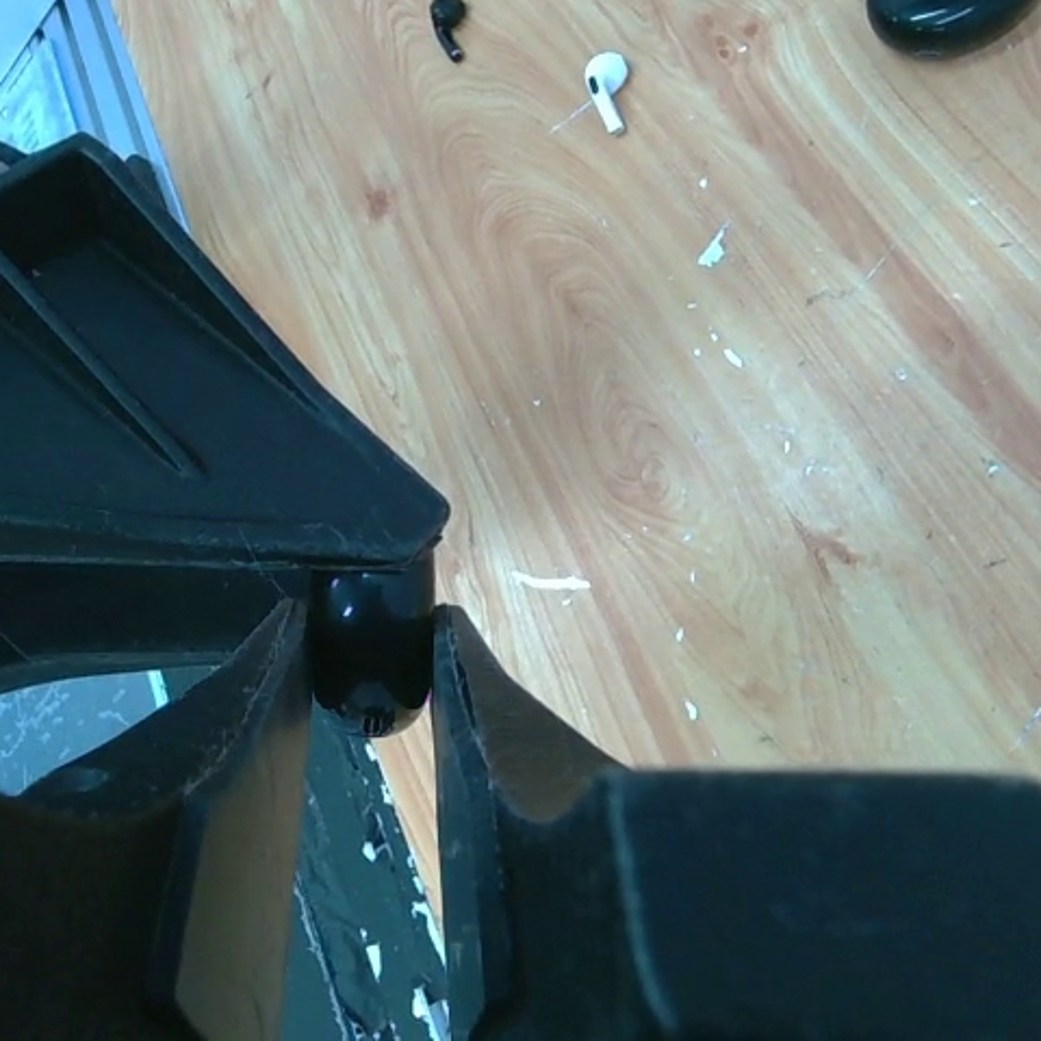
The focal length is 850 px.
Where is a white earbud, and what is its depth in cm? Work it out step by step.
Pixel: (606, 74)
Edge pixels: (607, 53), (607, 131)
Span in pixels = 131 - 53 = 78 px
Real span ≈ 3.1 cm
Depth = focal length × real span / span in pixels = 850 × 3.1 / 78 = 33.8 cm
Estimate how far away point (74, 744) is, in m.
0.500
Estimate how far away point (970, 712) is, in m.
0.245
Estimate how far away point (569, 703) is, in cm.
32.0
